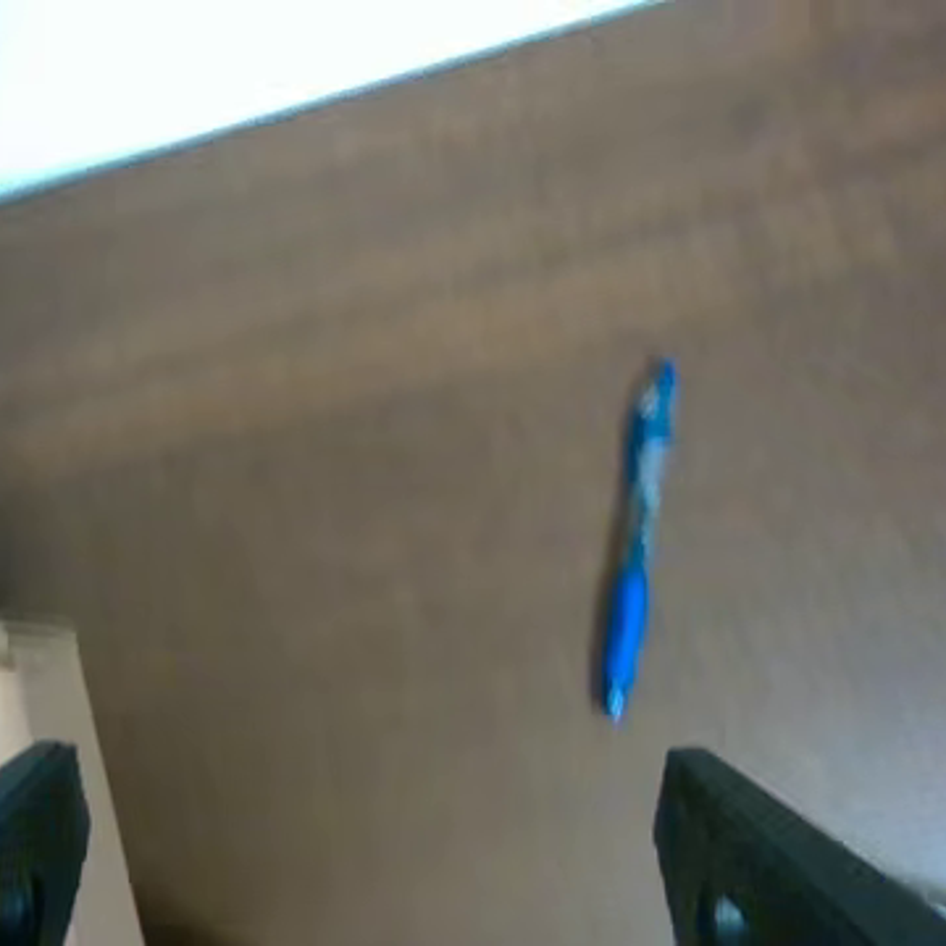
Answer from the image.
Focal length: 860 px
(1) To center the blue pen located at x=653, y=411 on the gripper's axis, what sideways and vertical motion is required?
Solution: Move the gripper 11.2 cm right and 5.1 cm down.
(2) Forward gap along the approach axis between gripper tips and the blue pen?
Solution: About 25.6 cm along the axis.
